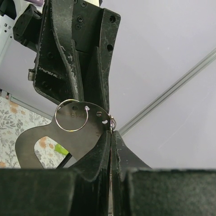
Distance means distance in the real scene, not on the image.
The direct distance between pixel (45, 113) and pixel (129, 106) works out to forty-four centimetres.
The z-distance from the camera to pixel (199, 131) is eighty-four centimetres.
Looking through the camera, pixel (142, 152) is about one hundred one centimetres away.
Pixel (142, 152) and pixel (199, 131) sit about thirty-one centimetres from each other.
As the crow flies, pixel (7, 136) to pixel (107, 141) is sixty-two centimetres.
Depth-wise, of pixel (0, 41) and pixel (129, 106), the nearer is pixel (0, 41).
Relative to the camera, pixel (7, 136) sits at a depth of sixty-three centimetres.
